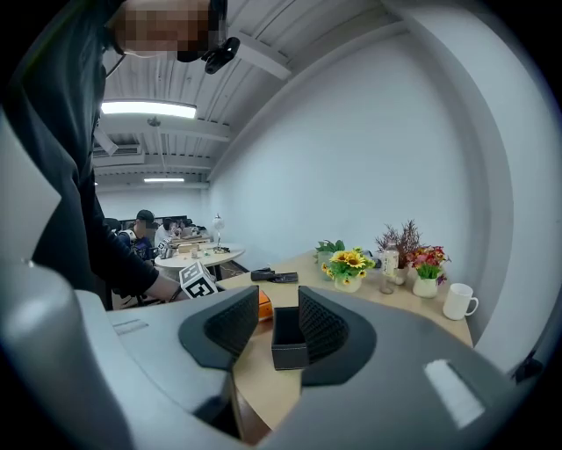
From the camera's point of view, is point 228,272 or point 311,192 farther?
point 228,272

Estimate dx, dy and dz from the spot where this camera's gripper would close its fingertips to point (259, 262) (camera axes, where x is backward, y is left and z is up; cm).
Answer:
(-194.0, 35.0, -59.8)

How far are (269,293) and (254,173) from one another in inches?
69.66

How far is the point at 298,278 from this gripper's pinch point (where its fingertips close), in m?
0.637

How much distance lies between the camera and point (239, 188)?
2300mm

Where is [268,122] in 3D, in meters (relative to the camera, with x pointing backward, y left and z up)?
(-1.594, 0.190, 1.380)

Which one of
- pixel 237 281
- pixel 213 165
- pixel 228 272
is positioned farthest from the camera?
pixel 213 165

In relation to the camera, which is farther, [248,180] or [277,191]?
[248,180]

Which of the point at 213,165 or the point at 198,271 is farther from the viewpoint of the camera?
the point at 213,165

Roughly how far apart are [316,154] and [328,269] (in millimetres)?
1052

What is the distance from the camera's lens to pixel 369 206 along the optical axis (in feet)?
2.834

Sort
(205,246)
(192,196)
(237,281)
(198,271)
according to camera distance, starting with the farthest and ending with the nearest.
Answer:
(192,196)
(205,246)
(237,281)
(198,271)

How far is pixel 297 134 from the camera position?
1273 millimetres

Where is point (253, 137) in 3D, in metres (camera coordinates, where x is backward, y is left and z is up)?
(-1.871, 0.452, 1.330)

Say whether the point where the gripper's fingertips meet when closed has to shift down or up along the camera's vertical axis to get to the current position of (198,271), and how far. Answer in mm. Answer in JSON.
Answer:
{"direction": "down", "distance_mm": 68}

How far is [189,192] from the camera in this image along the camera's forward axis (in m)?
3.856

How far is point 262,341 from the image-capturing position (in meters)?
0.295

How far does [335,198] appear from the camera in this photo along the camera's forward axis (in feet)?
3.496

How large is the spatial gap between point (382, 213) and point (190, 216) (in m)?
4.891

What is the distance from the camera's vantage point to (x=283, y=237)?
1.583 metres

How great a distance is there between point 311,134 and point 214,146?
8.884 ft

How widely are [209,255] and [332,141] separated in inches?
60.71

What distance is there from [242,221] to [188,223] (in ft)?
7.379

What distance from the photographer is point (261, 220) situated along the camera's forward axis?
6.189 feet

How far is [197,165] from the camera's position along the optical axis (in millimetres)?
3085

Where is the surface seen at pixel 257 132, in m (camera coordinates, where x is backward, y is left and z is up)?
(-1.780, 0.368, 1.359)

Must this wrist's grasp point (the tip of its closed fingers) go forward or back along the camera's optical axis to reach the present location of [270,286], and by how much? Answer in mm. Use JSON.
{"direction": "forward", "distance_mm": 510}
